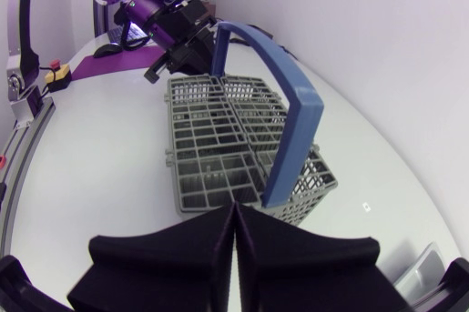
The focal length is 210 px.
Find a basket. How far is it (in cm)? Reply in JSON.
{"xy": [229, 113], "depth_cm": 23.8}
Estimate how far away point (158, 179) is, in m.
0.30
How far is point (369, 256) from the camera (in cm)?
3.7
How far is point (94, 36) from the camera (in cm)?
180.0
